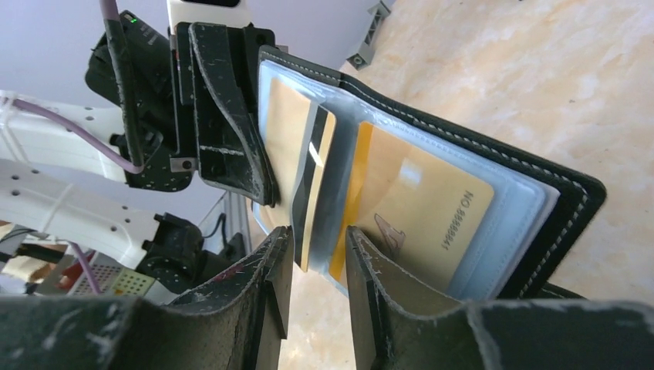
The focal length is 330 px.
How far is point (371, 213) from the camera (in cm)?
13.7
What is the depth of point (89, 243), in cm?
40.5
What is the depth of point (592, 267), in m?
0.201
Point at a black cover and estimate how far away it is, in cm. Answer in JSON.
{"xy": [582, 190], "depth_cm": 8.8}
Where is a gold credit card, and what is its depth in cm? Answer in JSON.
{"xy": [419, 202], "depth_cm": 11.9}
